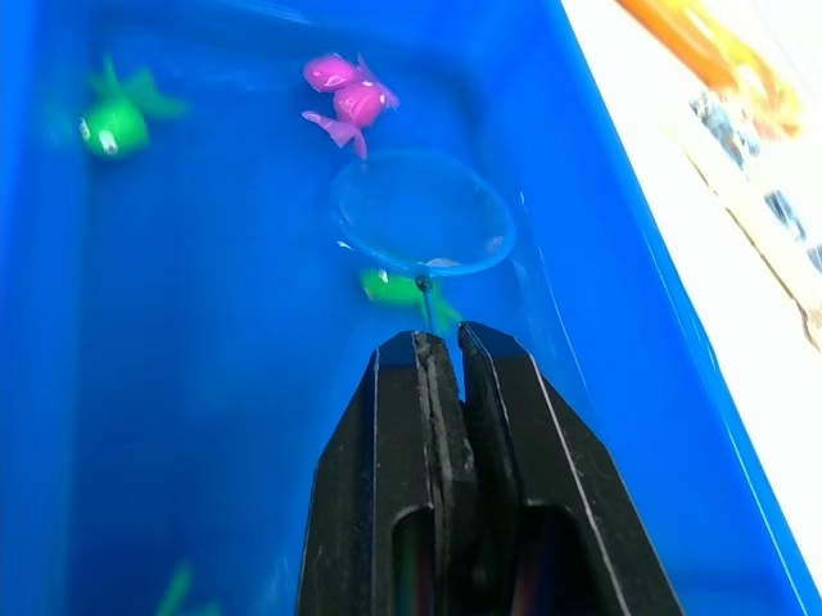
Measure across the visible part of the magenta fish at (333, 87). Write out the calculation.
Physical size ~ 3.3 cm
Edge pixels: (306, 65), (373, 120)
Size in pixels = sqrt((373 - 306)**2 + (120 - 65)**2) = 87 px
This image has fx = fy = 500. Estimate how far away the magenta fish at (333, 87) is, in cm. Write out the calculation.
Depth = focal length * physical size / size in pixels = 500 * 3.3 / 87 = 19.0 cm
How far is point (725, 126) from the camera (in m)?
0.36
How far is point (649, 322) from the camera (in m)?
0.16
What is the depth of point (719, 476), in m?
0.14
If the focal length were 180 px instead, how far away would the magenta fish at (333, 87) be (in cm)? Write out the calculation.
Depth = focal length * physical size / size in pixels = 180 * 3.3 / 87 = 6.8 cm
